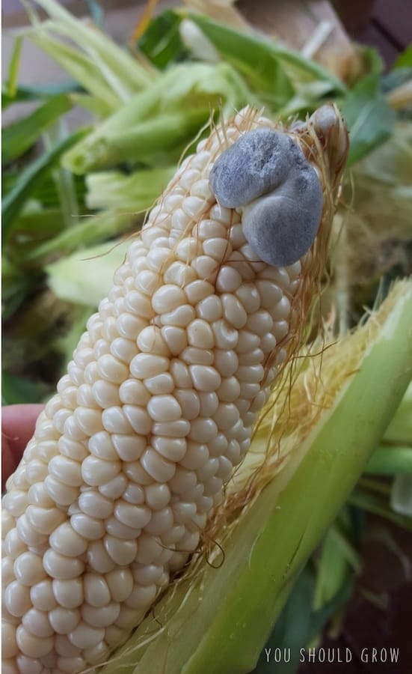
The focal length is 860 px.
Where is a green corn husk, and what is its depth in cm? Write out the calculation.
Position in the image: (161, 118)
Edge pixels: (67, 168), (238, 75)
Span in pixels = √((238 - 67)² + (168 - 75)²) = 195 px
Real span ≈ 11.1 cm
Depth = focal length × real span / span in pixels = 860 × 11.1 / 195 = 49.0 cm
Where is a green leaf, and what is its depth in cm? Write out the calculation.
Position in the image: (265, 62)
Edge pixels: (181, 13), (341, 93)
Span in pixels = √((341 - 181)² + (93 - 13)²) = 179 px
Real span ≈ 11.0 cm
Depth = focal length × real span / span in pixels = 860 × 11.0 / 179 = 52.8 cm
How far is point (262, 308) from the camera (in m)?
0.292
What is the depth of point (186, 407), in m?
0.291
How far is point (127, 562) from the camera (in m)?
0.297
